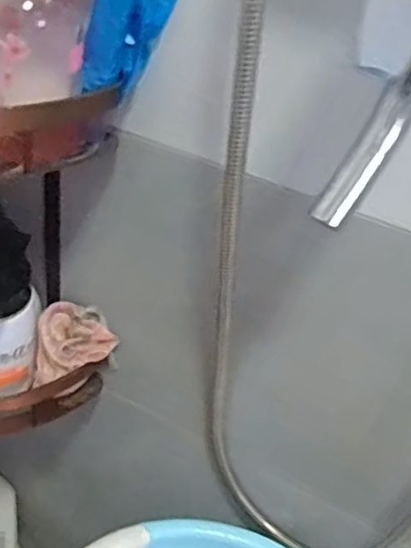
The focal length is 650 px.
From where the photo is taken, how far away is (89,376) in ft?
2.221

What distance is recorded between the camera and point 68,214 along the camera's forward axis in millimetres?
640

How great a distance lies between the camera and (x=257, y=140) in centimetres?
50.3

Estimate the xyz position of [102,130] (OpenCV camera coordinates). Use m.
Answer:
(-0.086, -0.115, 0.546)

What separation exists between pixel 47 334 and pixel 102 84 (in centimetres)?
24.7

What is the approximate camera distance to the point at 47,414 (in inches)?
25.96

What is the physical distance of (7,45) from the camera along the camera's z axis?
0.454 metres

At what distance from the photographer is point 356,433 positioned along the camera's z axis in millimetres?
694

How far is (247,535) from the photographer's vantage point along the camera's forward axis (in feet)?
2.182

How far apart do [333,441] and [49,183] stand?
403 millimetres

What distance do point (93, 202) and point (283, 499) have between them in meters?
0.392

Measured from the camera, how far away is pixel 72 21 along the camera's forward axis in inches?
18.57

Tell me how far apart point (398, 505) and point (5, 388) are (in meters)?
0.394

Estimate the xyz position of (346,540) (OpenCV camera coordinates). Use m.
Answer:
(0.148, 0.283, 0.678)

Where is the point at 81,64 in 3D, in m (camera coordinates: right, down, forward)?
(-0.092, -0.151, 0.490)

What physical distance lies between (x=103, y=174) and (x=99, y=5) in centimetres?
15.7

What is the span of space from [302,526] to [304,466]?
0.066 m

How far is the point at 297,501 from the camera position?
0.720 meters
